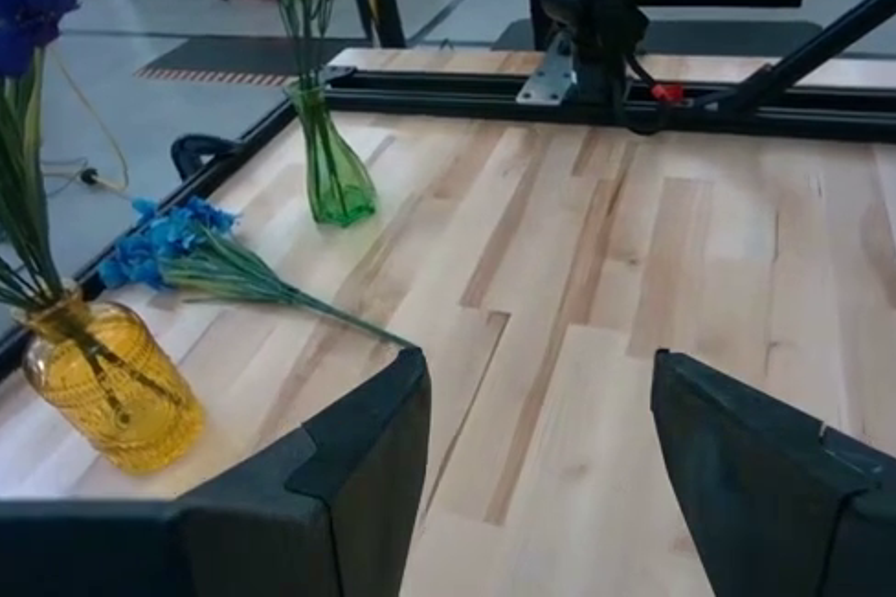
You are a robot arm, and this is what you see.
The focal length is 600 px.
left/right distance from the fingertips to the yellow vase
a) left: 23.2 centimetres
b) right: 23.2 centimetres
a)
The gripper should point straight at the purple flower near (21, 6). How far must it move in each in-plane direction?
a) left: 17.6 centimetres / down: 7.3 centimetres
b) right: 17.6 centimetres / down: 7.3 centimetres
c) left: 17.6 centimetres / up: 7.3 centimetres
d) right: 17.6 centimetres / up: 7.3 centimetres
c)
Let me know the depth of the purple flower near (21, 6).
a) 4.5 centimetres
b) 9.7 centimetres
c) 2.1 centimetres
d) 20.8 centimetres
d)
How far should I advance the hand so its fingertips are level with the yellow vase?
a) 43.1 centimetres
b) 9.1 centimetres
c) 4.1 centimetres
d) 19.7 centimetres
d)
